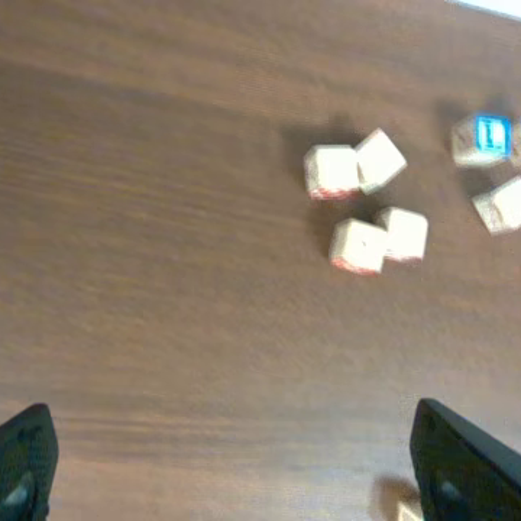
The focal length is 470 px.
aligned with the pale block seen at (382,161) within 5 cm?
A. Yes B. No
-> B. No
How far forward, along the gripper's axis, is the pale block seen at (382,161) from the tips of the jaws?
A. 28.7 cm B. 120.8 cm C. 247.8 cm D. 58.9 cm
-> A. 28.7 cm
